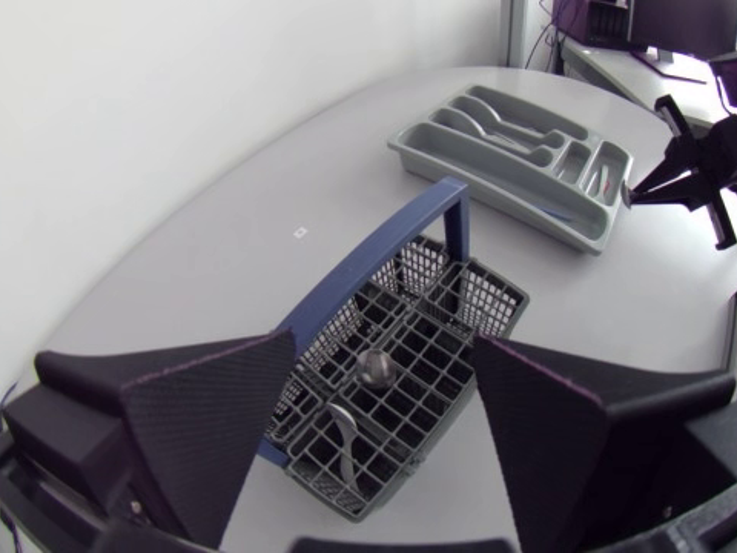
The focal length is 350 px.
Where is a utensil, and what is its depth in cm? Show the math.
Position in the image: (376, 367)
Edges: (360, 353), (391, 385)
Apparent size = sqrt((391 - 360)**2 + (385 - 353)**2) = 45 px
Actual size ~ 3.2 cm
Distance = focal length * actual size / apparent size = 350 * 3.2 / 45 = 24.9 cm
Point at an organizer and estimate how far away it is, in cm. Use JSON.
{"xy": [404, 301], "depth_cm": 27.4}
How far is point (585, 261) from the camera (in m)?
0.43
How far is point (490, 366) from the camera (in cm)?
9.4
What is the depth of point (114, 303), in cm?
43.9
